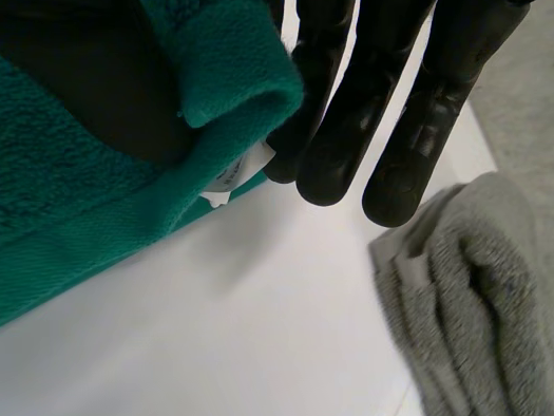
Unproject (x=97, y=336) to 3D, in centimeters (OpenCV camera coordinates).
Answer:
(-6.1, 4.4, 13.8)

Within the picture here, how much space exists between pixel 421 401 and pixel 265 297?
14.3 cm

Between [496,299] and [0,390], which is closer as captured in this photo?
[0,390]

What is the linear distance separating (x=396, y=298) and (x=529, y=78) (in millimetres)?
418

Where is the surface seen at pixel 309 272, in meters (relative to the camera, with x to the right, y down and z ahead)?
(0.017, 0.035, 0.222)

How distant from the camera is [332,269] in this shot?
0.236 metres

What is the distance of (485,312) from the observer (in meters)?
0.231

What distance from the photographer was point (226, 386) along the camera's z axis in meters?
0.168

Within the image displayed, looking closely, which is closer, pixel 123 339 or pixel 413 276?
pixel 123 339

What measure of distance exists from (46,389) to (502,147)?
595 millimetres

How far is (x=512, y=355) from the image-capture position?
8.71 inches

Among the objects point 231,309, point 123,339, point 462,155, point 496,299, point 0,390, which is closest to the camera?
point 0,390

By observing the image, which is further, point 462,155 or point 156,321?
point 462,155

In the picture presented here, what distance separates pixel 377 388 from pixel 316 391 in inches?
2.04

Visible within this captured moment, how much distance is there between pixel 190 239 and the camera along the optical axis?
0.175m

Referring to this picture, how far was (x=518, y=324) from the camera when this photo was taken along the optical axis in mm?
218

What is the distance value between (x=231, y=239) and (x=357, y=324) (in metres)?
0.096

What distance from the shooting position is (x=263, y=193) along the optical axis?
21.5 centimetres

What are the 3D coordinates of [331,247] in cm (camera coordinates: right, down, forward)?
(3.1, 2.3, 24.1)

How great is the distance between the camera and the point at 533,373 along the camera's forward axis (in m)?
0.218

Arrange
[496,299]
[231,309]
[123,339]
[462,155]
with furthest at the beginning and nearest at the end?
[462,155] > [496,299] > [231,309] > [123,339]

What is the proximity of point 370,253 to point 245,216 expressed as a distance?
0.103m

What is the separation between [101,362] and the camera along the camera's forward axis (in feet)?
0.451
